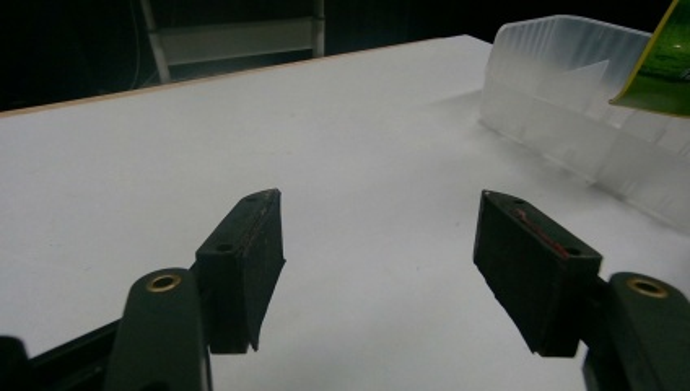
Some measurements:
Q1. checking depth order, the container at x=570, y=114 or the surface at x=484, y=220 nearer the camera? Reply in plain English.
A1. Of the surface at x=484, y=220 and the container at x=570, y=114, the one nearer the lens is the surface at x=484, y=220.

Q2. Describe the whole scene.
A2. Two dark gripper jaws reach in from the bottom of the view, held apart over a mostly empty, pale table. A see-through plastic container sits on the right, with part of a green and yellow item above it. The background is dark, with a pale frame-like structure behind the table.

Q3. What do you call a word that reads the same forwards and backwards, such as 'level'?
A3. It is called a palindrome.

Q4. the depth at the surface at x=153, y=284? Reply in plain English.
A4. The depth of the surface at x=153, y=284 is 6.8 centimeters.

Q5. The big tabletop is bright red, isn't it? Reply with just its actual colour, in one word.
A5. White

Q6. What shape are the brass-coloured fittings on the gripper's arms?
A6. Round rings

